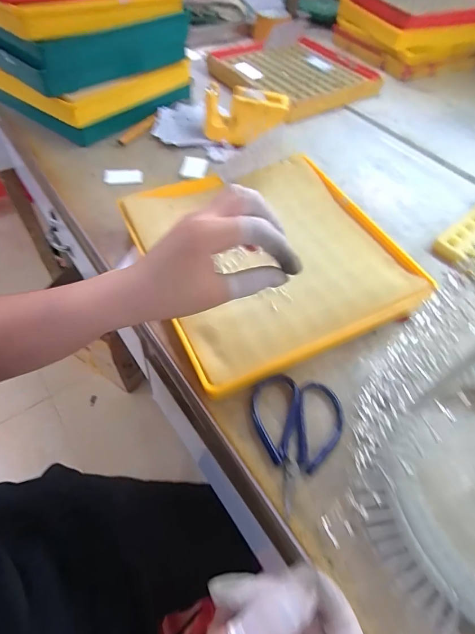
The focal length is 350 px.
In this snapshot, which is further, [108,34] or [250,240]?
[108,34]

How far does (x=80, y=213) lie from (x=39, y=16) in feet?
0.777

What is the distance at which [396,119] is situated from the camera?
0.727 metres

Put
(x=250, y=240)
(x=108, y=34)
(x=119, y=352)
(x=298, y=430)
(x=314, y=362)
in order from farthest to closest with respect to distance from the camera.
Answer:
(x=119, y=352) → (x=108, y=34) → (x=314, y=362) → (x=298, y=430) → (x=250, y=240)

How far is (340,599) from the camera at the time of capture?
16.9 centimetres

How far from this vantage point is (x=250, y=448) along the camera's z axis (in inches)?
11.87

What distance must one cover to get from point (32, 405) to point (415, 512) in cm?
105.0

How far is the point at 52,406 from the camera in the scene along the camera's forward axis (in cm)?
103.3

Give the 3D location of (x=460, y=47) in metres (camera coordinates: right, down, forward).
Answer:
(0.521, -0.628, 0.815)

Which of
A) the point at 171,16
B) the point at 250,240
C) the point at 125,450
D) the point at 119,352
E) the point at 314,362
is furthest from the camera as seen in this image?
the point at 125,450

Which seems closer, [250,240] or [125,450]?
[250,240]

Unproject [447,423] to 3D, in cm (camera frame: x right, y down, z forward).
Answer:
(19.7, 10.0, 33.4)

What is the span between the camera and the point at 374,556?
0.842 ft

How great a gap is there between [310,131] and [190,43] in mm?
452

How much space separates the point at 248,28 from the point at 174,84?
40.3 cm

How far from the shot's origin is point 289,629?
156 mm

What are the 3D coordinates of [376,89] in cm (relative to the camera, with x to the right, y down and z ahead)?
(28.9, -47.3, 72.6)

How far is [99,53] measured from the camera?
492 millimetres

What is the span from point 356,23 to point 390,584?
113.8cm

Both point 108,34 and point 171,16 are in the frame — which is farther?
point 171,16

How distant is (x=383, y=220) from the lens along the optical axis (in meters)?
0.537

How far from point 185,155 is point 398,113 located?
19.22 inches

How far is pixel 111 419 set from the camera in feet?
3.472
